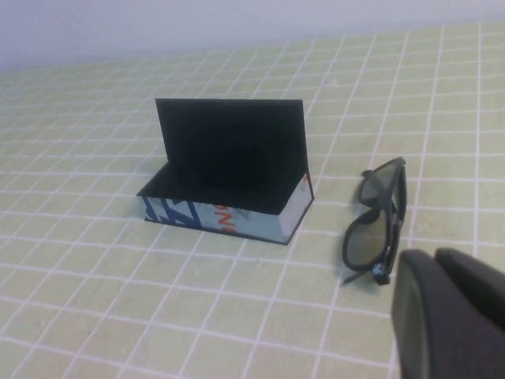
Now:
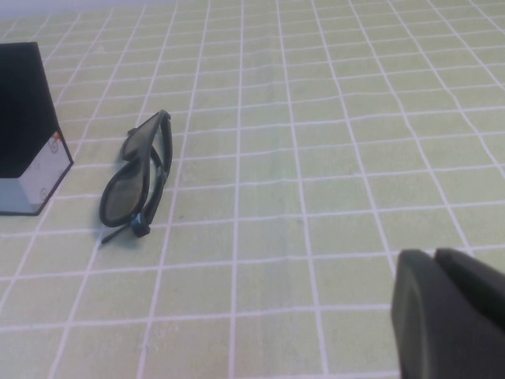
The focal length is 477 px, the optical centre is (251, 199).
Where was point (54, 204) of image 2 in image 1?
[300, 237]
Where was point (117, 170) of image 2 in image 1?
[355, 212]
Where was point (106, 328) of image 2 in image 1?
[352, 365]
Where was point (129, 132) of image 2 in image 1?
[363, 173]
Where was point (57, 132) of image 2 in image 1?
[306, 173]
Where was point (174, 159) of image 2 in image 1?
[408, 207]
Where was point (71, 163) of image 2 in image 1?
[312, 198]
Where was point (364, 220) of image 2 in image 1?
out of view
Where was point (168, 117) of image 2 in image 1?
[403, 162]
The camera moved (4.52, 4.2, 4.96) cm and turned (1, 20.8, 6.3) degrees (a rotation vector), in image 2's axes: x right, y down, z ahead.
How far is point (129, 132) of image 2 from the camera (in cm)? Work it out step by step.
In image 1: (363, 173)
Lens distortion: small
Corrected for the turn = (363, 173) rotated by (-1, -20.8, -6.3) degrees = (185, 179)
Parallax in x = 185 - 129 = 56 px
Pixels from centre = 185 - 251 = -66 px
Depth = (focal length * move right - pixels from centre * move ahead) / parallax = (477 * 4.52 - (-66) * 4.96) / 56 = (2156.04 - (-327.36)) / 56 = 2483.4 / 56 = 44.3 cm
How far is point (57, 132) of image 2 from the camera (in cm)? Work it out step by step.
In image 1: (306, 173)
Lens distortion: small
Corrected for the turn = (306, 173) rotated by (-1, -20.8, -6.3) degrees = (128, 185)
Parallax in x = 128 - 57 = 71 px
Pixels from centre = 128 - 251 = -123 px
Depth = (focal length * move right - pixels from centre * move ahead) / parallax = (477 * 4.52 - (-123) * 4.96) / 71 = (2156.04 - (-610.08)) / 71 = 2766.12 / 71 = 39.0 cm
